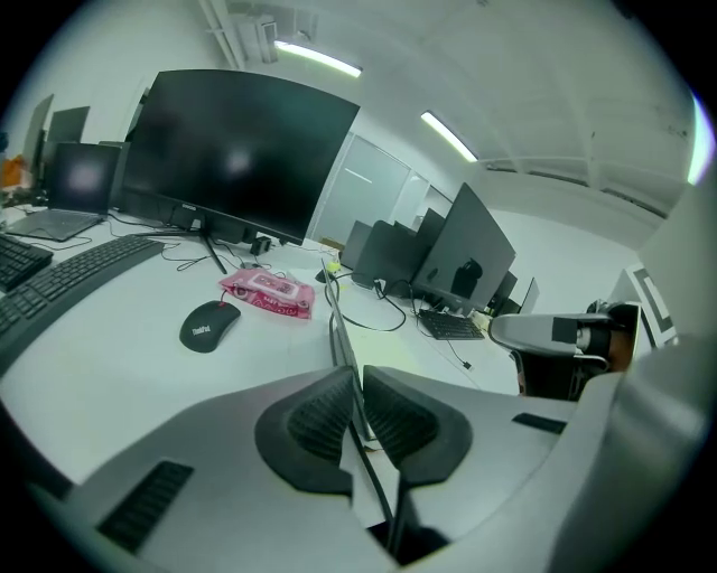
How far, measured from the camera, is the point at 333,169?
8.659 feet

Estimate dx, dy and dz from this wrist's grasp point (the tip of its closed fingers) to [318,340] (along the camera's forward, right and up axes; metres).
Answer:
(0.174, -0.077, -0.047)

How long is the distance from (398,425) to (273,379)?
16.9cm

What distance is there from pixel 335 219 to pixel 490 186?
12.510 feet

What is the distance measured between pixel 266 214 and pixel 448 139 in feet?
11.142

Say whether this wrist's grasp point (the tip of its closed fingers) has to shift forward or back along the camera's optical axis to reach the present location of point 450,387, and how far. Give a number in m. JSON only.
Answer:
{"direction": "back", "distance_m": 0.042}

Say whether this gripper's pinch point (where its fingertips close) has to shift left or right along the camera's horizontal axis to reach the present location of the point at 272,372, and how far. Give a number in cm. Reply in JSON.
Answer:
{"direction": "left", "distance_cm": 11.6}

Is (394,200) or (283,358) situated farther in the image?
(394,200)

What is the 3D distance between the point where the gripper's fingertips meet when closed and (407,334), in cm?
37.9

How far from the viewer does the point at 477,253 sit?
589 millimetres

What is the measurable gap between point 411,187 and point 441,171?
93.1 centimetres

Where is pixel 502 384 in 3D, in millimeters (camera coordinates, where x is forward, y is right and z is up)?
(374, 432, -305)

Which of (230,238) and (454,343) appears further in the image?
(454,343)

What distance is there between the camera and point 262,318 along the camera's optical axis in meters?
0.267

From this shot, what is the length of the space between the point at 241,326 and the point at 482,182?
5.317m

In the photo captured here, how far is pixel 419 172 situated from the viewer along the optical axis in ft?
10.055

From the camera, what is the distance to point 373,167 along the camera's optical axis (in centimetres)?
279.3

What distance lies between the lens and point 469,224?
1.664 feet

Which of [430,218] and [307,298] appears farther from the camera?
[430,218]

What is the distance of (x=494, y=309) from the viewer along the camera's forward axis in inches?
47.55

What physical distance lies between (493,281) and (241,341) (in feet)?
3.322

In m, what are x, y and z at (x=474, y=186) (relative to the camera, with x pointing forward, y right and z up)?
(3.521, 2.982, 2.495)

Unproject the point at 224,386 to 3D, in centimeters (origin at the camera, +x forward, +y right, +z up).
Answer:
(13.9, -14.4, -11.2)

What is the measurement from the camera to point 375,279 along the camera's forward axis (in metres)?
0.646

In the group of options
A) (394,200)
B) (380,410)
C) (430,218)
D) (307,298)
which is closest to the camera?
(380,410)

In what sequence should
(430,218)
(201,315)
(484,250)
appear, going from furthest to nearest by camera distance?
(430,218) > (484,250) > (201,315)

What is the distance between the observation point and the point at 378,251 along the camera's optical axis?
60.1cm
